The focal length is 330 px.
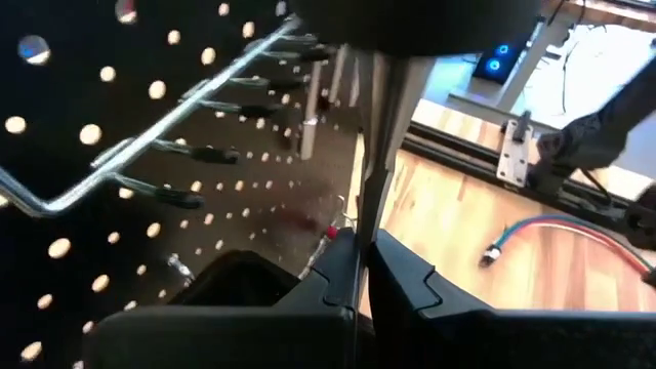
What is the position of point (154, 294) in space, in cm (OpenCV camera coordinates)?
(-7.9, 4.8, 14.8)

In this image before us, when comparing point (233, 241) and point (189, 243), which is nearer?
point (189, 243)

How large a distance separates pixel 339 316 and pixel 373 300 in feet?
0.182

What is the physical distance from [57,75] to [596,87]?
10.937ft

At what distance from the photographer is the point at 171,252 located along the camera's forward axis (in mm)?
149

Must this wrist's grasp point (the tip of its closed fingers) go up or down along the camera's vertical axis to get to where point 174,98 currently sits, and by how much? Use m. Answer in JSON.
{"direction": "up", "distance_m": 0.051}

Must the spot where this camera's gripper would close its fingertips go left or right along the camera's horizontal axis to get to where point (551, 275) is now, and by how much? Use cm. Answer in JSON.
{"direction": "right", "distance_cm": 33.7}

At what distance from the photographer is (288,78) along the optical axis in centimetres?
17.4

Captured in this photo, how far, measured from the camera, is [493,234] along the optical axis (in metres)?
0.559

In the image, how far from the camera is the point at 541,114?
2.386 meters

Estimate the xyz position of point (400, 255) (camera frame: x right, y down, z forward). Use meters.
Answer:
(0.017, 0.017, 0.082)

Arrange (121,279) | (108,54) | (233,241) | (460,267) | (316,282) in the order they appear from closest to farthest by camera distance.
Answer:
(316,282), (108,54), (121,279), (233,241), (460,267)

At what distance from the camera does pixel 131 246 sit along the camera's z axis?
12.5 centimetres

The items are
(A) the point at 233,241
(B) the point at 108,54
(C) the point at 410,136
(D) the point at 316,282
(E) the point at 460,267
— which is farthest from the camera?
(C) the point at 410,136

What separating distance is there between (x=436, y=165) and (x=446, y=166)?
0.020m

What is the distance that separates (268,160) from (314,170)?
80 millimetres

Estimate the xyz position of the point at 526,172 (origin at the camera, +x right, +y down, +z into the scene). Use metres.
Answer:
(0.372, -0.028, 0.627)

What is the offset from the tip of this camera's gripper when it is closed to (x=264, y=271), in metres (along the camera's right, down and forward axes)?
(-0.042, 0.022, 0.053)

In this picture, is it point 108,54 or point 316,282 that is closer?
point 316,282

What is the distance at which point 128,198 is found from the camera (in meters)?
0.115

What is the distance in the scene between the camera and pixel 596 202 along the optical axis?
0.598 metres

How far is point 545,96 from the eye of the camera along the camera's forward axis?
253.2cm

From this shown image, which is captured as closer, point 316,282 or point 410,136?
point 316,282

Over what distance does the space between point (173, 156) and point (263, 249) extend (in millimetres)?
131

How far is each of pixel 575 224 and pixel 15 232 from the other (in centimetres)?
71.5

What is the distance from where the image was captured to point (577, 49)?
283.4cm

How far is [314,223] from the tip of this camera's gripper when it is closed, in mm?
230
